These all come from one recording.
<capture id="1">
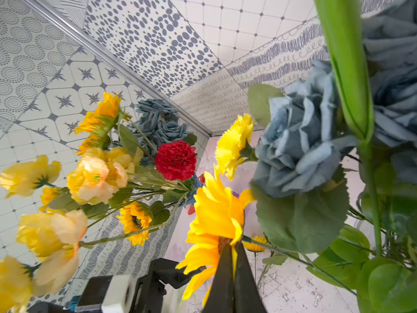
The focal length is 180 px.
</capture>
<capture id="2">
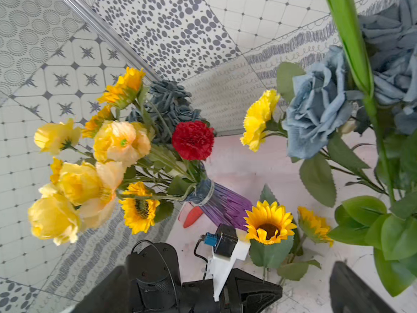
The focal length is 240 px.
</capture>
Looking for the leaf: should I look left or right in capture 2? Right.
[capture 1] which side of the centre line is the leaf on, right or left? Left.
